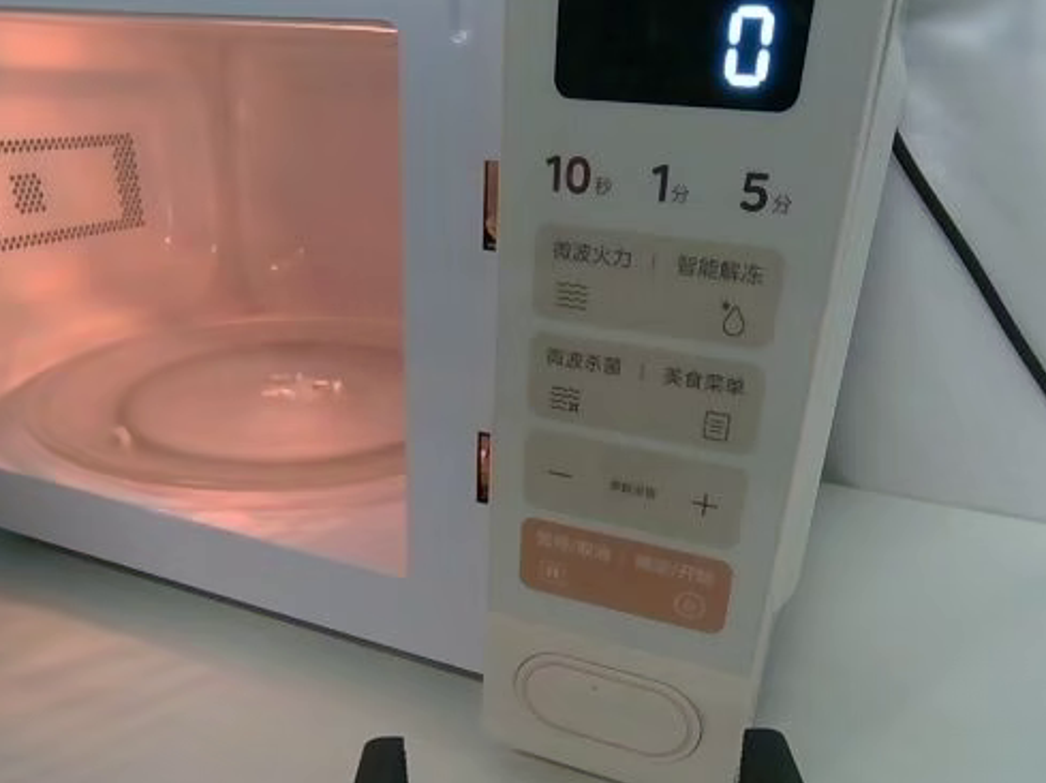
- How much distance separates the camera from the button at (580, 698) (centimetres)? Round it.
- The camera is 25cm from the button at (580, 698).
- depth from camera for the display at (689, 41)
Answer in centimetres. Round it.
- Somewhere near 17cm.
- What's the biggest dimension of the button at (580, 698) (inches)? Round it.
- About 2in.
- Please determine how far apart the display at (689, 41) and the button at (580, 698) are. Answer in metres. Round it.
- Somewhere around 0.18m.
